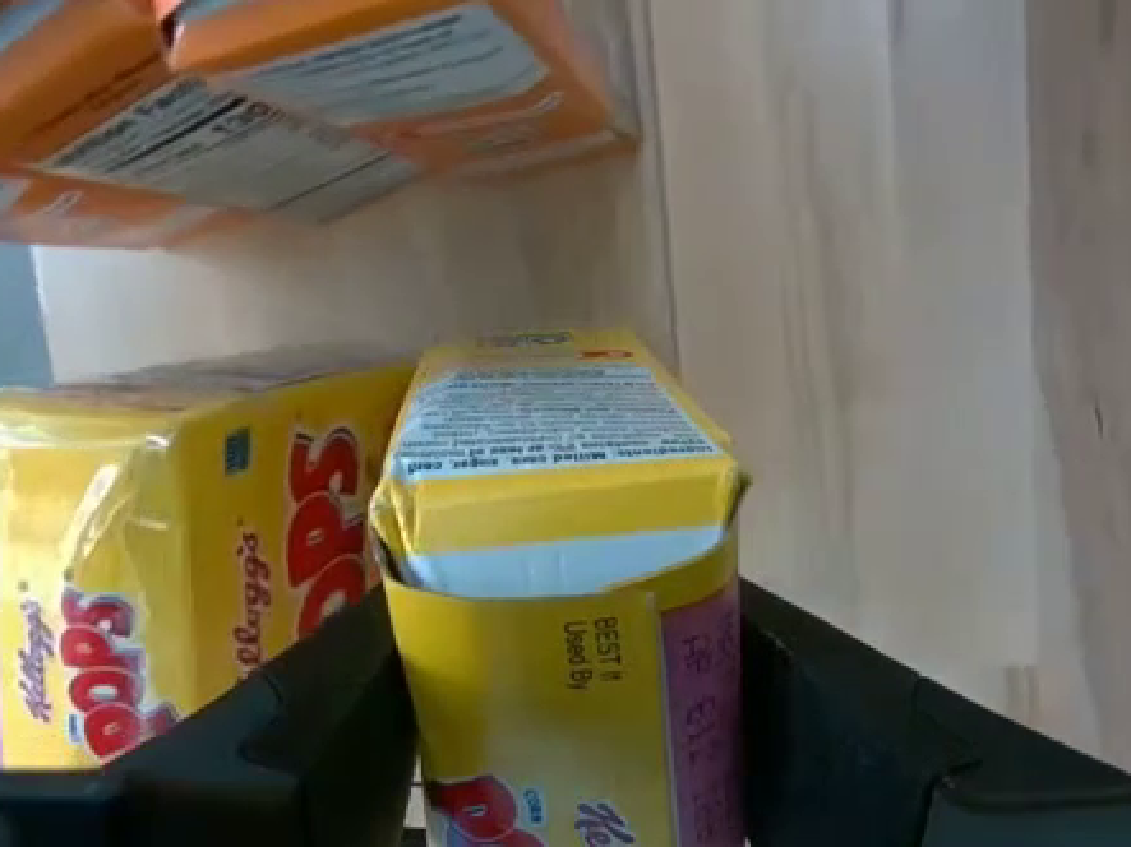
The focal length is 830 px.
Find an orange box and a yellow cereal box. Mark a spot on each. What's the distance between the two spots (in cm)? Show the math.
Orange box: pixel (483, 85), depth ≈ 12.4 cm
Yellow cereal box: pixel (557, 493), depth ≈ 7.8 cm
Difference across the image ≈ 6.1 cm
Depth difference = 12.4 - 7.8 = 4.6 cm
Distance = sqrt(difference across the image^2 + depth difference^2) = sqrt(6.1^2 + 4.6^2) = 7.6 cm
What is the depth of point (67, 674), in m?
0.109
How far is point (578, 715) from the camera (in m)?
0.079
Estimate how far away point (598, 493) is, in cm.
7.8
